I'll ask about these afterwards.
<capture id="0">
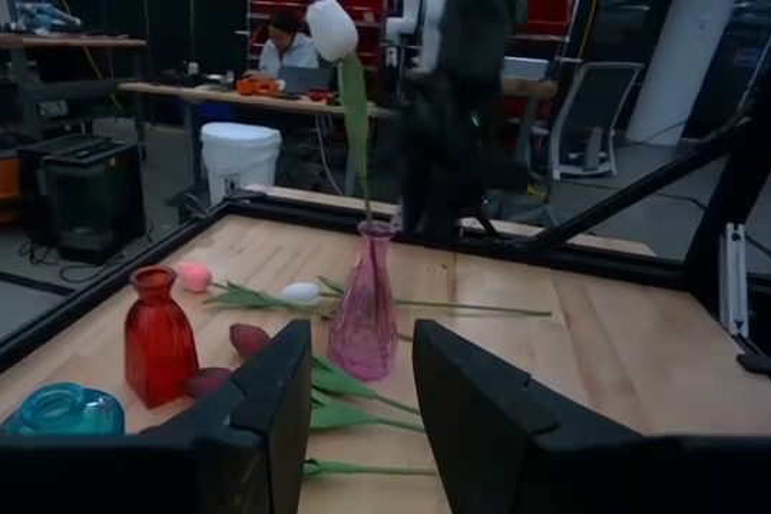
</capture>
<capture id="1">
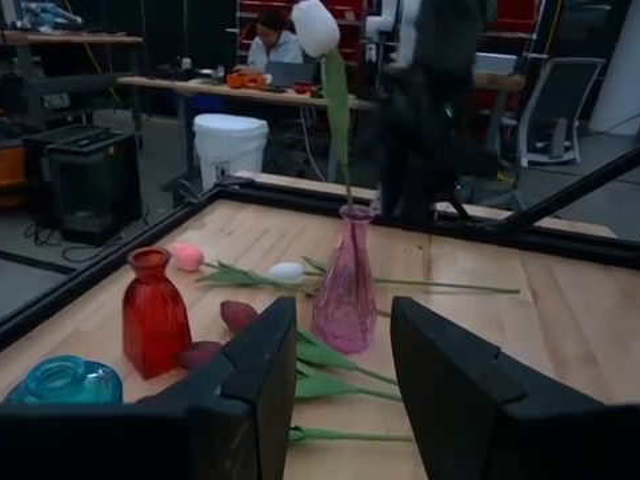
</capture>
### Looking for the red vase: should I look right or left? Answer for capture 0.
left

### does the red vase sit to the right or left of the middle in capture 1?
left

